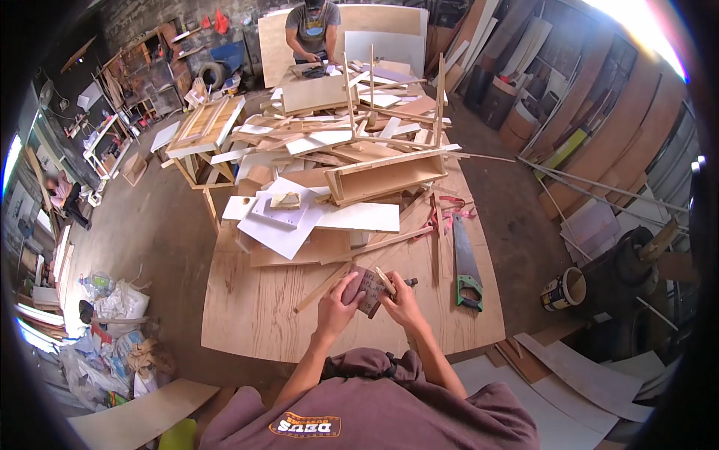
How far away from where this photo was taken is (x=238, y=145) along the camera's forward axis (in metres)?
1.237

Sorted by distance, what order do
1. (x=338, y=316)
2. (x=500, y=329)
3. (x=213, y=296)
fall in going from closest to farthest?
(x=338, y=316), (x=500, y=329), (x=213, y=296)

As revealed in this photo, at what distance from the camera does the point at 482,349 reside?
128.1cm

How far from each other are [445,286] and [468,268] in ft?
0.424

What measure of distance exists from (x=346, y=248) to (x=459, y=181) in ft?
2.212

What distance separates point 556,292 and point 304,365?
196.0cm

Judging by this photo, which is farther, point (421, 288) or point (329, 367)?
point (421, 288)

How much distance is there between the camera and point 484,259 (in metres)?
0.867

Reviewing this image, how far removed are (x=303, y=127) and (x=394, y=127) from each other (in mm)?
514

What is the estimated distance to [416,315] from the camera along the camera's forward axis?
44.3 cm

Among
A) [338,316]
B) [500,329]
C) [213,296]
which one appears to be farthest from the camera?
[213,296]

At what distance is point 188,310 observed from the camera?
130.3 cm

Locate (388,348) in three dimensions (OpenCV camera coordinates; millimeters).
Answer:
(106, 446, 686)

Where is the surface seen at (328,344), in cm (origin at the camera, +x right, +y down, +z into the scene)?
(-6.0, 27.0, 43.3)

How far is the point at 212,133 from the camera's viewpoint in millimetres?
1581

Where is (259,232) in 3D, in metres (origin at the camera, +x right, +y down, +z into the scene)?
(-0.349, 0.058, 0.775)

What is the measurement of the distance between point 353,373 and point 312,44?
2368mm

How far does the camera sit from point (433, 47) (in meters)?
2.862

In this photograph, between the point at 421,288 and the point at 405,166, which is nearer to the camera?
the point at 421,288

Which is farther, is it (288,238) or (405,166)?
(405,166)

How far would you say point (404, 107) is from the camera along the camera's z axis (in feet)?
4.343

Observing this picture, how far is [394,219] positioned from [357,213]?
5.31 inches

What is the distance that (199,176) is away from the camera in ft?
6.547
